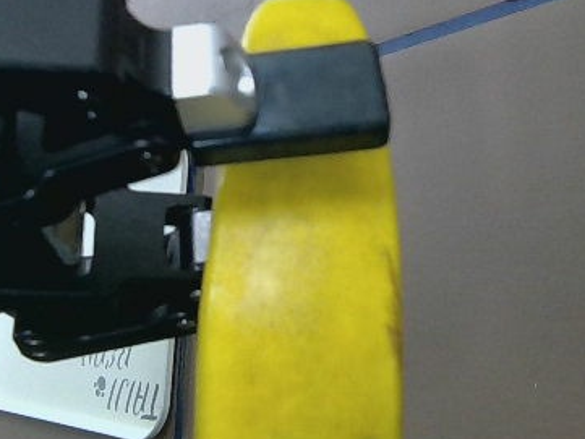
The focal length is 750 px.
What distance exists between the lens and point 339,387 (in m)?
0.140

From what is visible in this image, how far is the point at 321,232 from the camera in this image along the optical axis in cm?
15.0

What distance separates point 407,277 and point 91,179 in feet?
1.146

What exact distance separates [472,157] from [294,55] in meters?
0.328

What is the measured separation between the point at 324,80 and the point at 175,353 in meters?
0.499

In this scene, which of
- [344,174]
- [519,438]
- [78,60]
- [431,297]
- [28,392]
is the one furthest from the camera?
[28,392]

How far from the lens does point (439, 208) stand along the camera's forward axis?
46.8 centimetres

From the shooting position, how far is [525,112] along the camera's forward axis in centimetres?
44.0

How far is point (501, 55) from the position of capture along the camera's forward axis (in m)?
0.457

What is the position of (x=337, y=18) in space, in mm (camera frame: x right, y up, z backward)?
(10, 45, -170)

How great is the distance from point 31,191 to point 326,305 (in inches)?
2.48

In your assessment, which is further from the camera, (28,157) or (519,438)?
(519,438)

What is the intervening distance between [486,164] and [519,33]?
0.079 metres

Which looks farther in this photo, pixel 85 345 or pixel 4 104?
pixel 85 345

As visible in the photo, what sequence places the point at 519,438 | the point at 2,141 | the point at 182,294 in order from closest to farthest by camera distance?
the point at 2,141 < the point at 182,294 < the point at 519,438

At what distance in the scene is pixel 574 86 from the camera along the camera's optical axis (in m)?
0.424

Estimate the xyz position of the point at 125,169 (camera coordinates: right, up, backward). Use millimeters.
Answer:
(-34, 10, -149)

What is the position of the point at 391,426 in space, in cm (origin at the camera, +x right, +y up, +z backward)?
(1.8, -3.8, -14.0)

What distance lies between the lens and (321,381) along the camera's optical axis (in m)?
0.140

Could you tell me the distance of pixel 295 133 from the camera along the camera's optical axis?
0.474 feet

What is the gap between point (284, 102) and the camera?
0.146 m

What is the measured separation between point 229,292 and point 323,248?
0.80 inches

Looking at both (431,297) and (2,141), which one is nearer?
(2,141)
